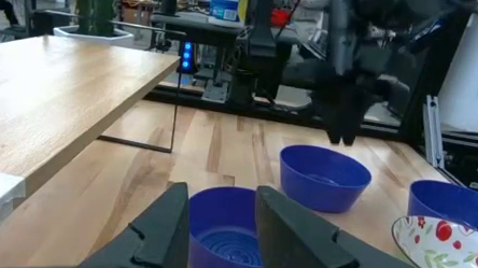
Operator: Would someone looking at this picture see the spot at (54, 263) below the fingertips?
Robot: yes
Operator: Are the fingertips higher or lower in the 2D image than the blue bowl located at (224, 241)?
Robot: higher
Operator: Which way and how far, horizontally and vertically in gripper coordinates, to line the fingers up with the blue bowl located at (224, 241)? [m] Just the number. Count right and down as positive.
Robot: (0.020, 0.164)
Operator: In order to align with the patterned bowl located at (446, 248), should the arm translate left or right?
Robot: right
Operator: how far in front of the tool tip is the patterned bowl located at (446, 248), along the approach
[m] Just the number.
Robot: 0.176
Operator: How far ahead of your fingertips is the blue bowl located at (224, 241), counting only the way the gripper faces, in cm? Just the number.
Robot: 20.2
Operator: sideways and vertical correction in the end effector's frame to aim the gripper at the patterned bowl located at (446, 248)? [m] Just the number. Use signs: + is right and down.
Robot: (0.228, 0.153)
